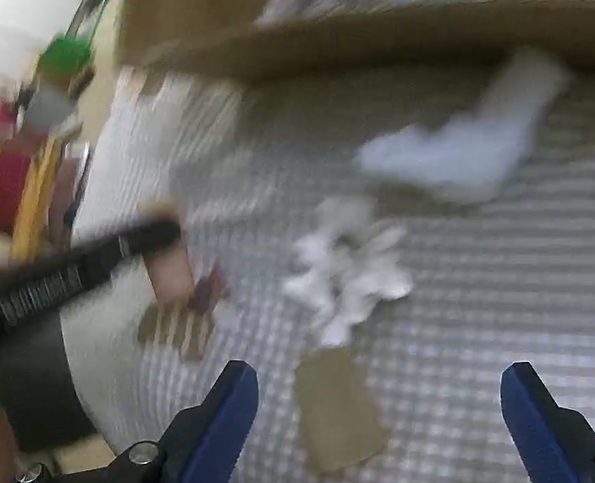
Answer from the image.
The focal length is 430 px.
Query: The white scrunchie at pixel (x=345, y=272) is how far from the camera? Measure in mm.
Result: 158
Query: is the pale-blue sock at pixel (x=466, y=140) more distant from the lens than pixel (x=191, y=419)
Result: yes
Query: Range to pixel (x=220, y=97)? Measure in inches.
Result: 9.7
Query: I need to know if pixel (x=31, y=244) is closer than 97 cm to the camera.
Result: no
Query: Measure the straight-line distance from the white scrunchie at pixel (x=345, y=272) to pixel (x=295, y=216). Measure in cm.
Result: 4.5
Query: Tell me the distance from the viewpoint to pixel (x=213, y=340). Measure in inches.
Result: 7.9
